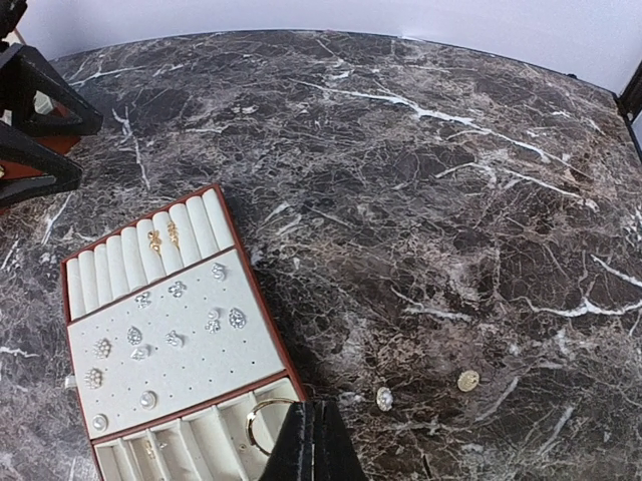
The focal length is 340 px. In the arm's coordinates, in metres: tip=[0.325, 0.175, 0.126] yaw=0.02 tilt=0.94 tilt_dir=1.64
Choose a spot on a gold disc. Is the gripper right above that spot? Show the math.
Gold disc: pixel (468, 381)
Spot straight below the gripper: (326, 413)
Offset right in the image ≈ 0.092 m
Offset up in the image ≈ 0.014 m
Image right, in the arm's axes = (cos(yaw), sin(yaw)) = (cos(0.02), sin(0.02)) = (1.000, 0.020)
Image up, in the arm's axes = (-sin(yaw), cos(yaw)) = (-0.020, 1.000)
Move = offset right × image right + offset up × image up = 0.092 × (1.000, 0.020) + 0.014 × (-0.020, 1.000) = (0.092, 0.016) m
Target = tip + move = (0.325, 0.175) + (0.092, 0.016) = (0.417, 0.191) m
Distance to move = √(0.092² + 0.016²) = 0.093 m
Lined up (within 0.02 m)? 0.093 ≥ 0.02, so no
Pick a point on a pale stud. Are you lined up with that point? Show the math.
Pale stud: pixel (384, 398)
Spot straight below the gripper: (326, 413)
Offset right in the image ≈ 0.036 m
Offset up in the image ≈ 0.008 m
Image right, in the arm's axes = (cos(yaw), sin(yaw)) = (cos(0.02), sin(0.02)) = (1.000, 0.020)
Image up, in the arm's axes = (-sin(yaw), cos(yaw)) = (-0.020, 1.000)
Move = offset right × image right + offset up × image up = 0.036 × (1.000, 0.020) + 0.008 × (-0.020, 1.000) = (0.036, 0.009) m
Target = tip + move = (0.325, 0.175) + (0.036, 0.009) = (0.361, 0.184) m
Distance to move = √(0.036² + 0.009²) = 0.037 m
Lined up (within 0.02 m)? 0.037 ≥ 0.02, so no
